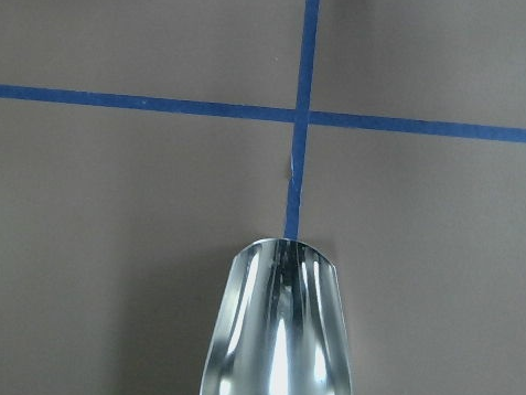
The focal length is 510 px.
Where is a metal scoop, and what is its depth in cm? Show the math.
Position in the image: (278, 351)
Edges: (215, 328), (344, 328)
Size in pixels = 344 - 215 = 129 px
True size ≈ 8.9 cm
Depth = focal length × true size / size in pixels = 510 × 8.9 / 129 = 35.2 cm
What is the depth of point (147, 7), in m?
0.390
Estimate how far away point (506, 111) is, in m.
0.367
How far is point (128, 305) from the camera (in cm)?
37.5
